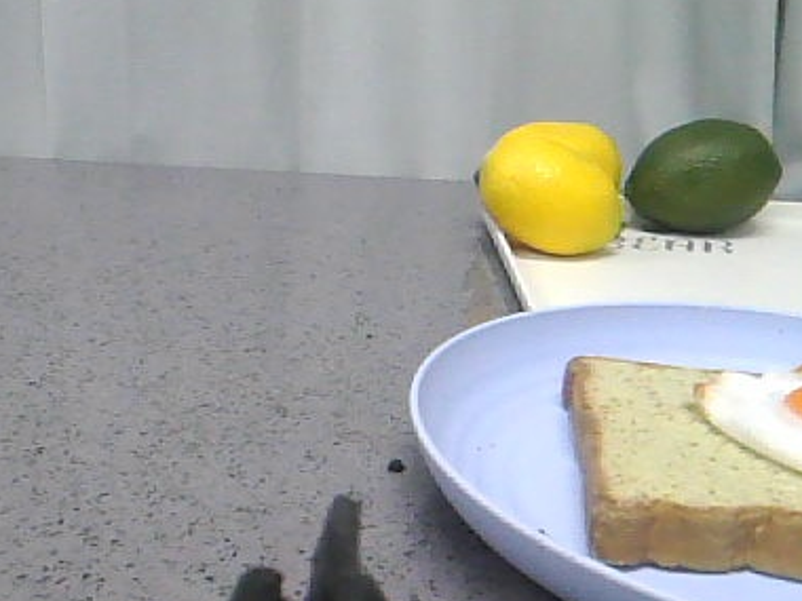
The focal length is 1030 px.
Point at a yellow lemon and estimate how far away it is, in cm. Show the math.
Pixel: (549, 195)
Edges: (483, 160), (614, 233)
Apparent size = sqrt((614 - 483)^2 + (233 - 160)^2) = 150 px
Real size: about 8.1 cm
Depth = focal length * real size / apparent size = 1030 * 8.1 / 150 = 55.6 cm
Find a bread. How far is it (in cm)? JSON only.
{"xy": [680, 498], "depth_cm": 27.7}
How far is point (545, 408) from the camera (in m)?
0.368
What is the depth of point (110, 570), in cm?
27.8
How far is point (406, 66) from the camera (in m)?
0.734
